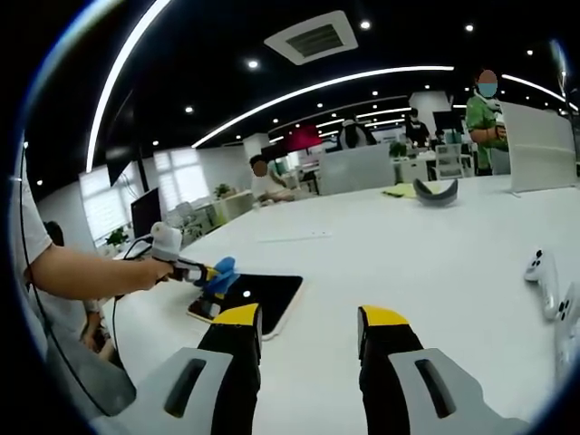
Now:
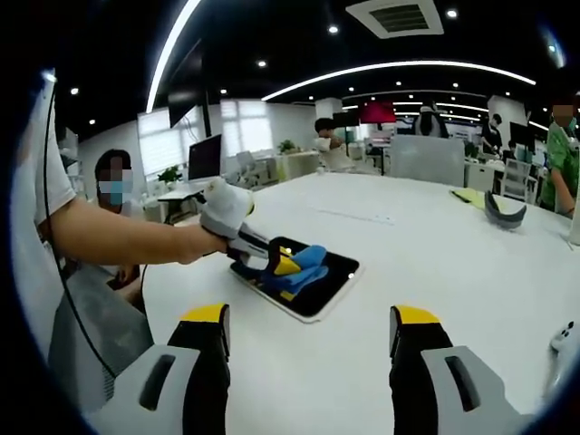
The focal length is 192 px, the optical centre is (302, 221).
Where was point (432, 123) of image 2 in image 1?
[358, 135]
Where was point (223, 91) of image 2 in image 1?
[155, 143]
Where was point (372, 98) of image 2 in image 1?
[297, 125]
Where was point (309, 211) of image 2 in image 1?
[250, 245]
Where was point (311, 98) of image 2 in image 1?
[238, 137]
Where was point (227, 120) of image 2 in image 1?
[162, 173]
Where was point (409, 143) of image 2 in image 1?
[335, 159]
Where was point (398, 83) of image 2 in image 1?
[319, 105]
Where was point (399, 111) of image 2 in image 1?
[324, 132]
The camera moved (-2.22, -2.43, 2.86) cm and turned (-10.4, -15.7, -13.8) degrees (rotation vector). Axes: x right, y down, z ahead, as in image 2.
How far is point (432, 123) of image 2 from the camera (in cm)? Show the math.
Same point in image 1: (358, 135)
Lens distortion: too large to triangulate
Estimated depth ≈ 160.6 cm
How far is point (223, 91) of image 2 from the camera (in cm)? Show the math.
Same point in image 1: (155, 143)
Lens distortion: too large to triangulate
Estimated depth ≈ 359.5 cm
